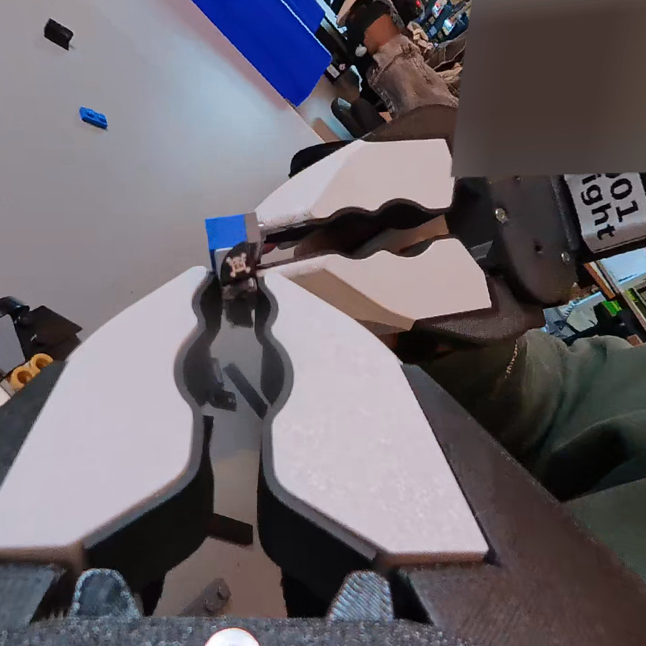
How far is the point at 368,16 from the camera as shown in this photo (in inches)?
36.16

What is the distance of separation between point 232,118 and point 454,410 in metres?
0.411

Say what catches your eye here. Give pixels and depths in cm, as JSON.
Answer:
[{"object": "blue brick", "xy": [227, 234], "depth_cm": 12.1}]

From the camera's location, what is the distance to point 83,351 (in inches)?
3.53

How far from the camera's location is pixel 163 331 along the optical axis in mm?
98

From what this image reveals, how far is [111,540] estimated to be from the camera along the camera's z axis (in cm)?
6.0

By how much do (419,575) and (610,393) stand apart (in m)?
0.395

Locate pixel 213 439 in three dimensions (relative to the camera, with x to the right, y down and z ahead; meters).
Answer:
(-0.054, 0.056, 0.235)

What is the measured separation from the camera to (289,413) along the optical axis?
0.084 m

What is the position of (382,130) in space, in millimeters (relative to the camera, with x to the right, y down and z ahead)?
(18, -65, 176)

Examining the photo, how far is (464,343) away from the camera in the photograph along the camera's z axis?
184 mm

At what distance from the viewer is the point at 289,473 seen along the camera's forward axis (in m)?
0.074

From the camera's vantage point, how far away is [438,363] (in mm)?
356
